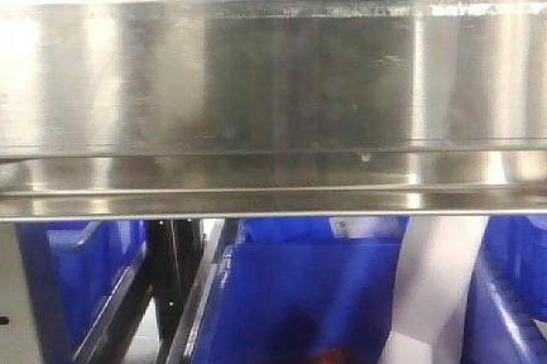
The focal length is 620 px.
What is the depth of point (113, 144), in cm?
27.2
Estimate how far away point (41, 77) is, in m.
0.264
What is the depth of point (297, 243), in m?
0.930
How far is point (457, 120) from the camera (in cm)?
26.9
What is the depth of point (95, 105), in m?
0.268
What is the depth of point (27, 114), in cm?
26.9
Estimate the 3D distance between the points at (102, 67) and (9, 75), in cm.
4.0
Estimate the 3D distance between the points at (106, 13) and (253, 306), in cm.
70.7
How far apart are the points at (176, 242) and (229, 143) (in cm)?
98.4
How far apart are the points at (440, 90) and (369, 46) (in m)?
0.036
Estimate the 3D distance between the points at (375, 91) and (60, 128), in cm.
13.8
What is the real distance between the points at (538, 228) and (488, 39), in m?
0.790
